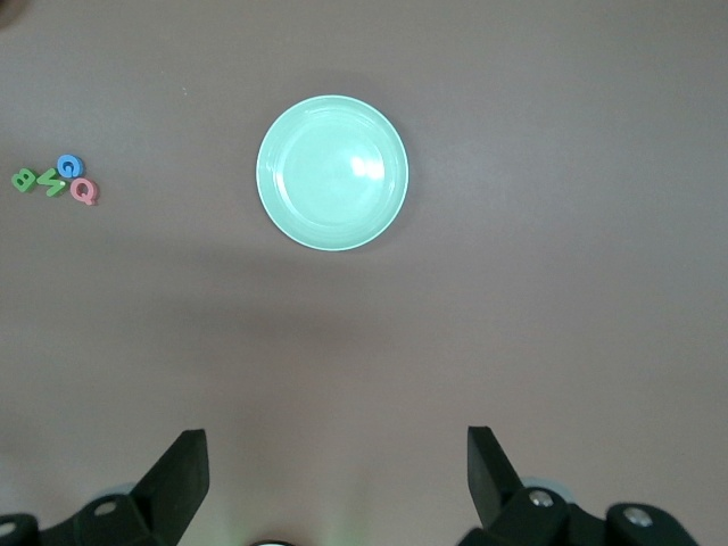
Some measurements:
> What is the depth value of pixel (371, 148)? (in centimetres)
58.7 cm.
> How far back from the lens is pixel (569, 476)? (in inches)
25.7 in.
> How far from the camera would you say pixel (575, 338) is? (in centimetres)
61.9 cm.
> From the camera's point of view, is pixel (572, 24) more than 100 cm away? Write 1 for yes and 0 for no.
0
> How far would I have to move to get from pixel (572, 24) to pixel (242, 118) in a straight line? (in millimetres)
444 mm.
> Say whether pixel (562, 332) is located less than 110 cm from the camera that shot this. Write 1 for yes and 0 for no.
1
